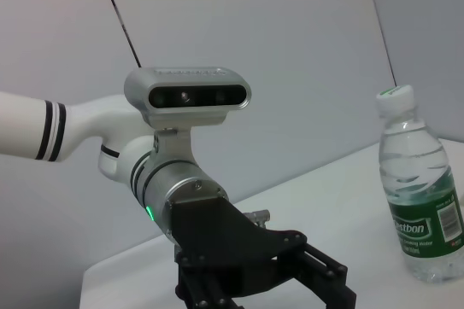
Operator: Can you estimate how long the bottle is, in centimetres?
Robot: about 17.9 centimeters
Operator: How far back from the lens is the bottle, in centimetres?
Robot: about 44.1 centimeters
